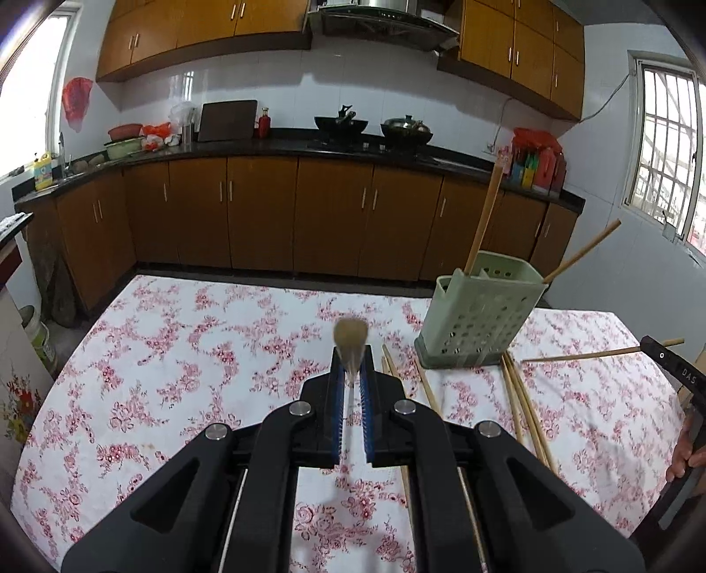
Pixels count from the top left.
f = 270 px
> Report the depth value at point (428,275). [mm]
Close to 1650 mm.
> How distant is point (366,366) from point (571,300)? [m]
They're about 2.152 m apart.
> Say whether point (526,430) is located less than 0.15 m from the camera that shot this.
no
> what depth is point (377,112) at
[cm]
That's 156.9 cm.
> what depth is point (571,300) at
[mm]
The camera is 1526 mm from point (571,300).
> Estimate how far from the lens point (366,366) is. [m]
About 0.105 m from the camera.
